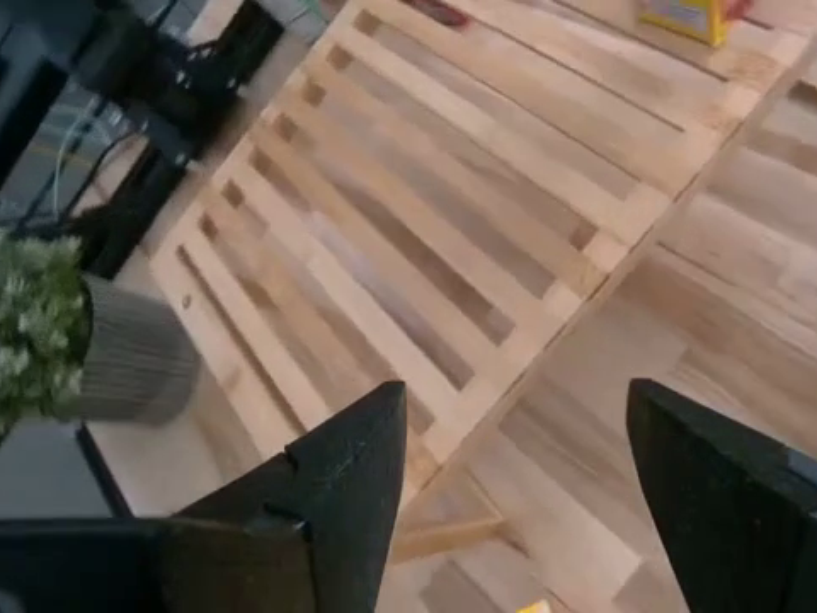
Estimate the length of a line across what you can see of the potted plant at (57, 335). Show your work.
Physical span ~ 15.3 cm
Opposite edges: (57, 240), (57, 418)
Apparent span = 418 - 240 = 178 px
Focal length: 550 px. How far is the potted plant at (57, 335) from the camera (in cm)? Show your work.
Depth = focal length * physical span / apparent span = 550 * 15.3 / 178 = 47.3 cm
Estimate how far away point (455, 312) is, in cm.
25.7
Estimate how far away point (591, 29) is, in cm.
26.3
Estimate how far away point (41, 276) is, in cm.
44.8
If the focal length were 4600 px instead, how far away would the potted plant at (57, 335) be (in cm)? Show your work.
Depth = focal length * physical span / apparent span = 4600 * 15.3 / 178 = 395.4 cm
